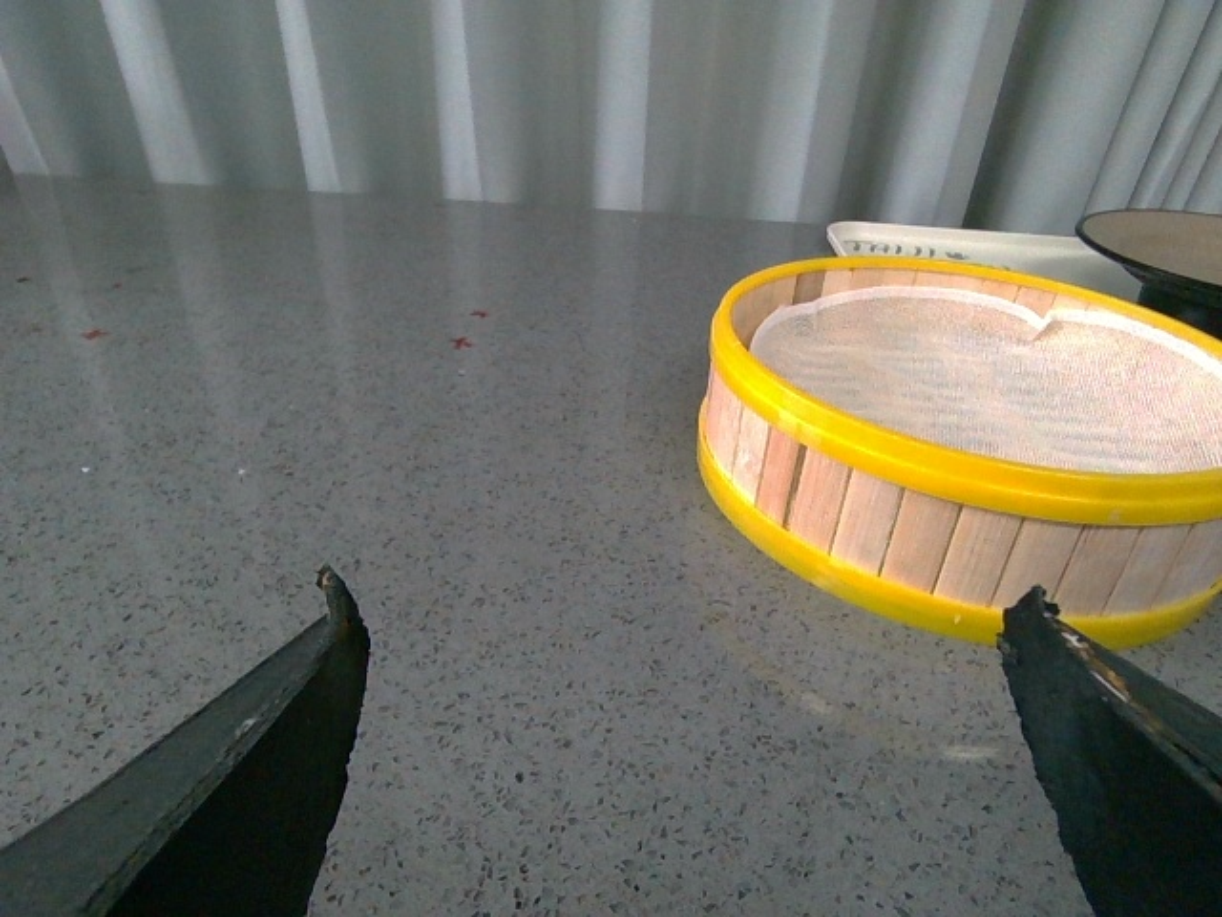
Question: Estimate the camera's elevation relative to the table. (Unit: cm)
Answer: 17.7

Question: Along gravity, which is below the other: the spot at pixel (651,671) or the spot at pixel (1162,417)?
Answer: spot at pixel (651,671)

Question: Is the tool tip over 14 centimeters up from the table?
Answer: No.

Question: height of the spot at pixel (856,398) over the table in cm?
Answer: 2.9

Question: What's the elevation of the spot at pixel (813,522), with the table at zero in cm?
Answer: 2.4

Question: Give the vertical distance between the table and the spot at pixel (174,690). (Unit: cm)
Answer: 0.0

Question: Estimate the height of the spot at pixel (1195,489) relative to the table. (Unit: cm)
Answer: 6.2

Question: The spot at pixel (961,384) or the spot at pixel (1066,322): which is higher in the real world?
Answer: spot at pixel (1066,322)

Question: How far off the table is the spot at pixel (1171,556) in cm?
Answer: 3.8

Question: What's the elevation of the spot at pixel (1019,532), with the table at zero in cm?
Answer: 4.5

